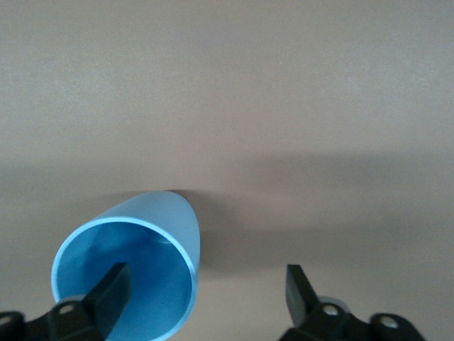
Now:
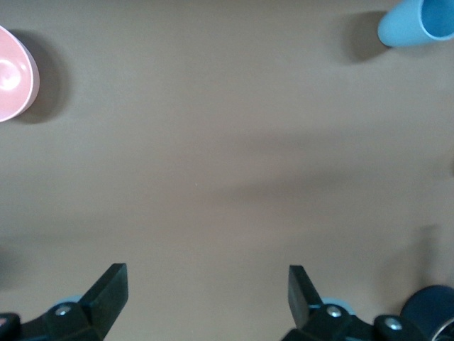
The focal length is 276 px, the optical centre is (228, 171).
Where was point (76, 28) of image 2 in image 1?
out of view
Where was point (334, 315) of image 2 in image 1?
on the gripper
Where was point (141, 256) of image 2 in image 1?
hidden
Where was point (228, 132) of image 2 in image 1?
[190, 109]
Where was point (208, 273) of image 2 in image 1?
out of view
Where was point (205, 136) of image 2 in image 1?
[144, 112]
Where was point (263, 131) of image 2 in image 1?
[263, 114]
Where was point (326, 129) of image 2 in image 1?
[396, 124]
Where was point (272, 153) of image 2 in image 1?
[277, 162]
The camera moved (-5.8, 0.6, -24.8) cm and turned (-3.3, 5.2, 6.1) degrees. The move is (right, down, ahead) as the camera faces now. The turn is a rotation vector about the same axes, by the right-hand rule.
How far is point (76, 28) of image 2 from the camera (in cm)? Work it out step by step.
In image 1: out of view, so can't triangulate
Estimated depth ~ 41.0 cm
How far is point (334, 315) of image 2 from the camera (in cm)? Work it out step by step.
In image 1: it moves with the camera, so can't triangulate
Estimated depth ~ 10.1 cm
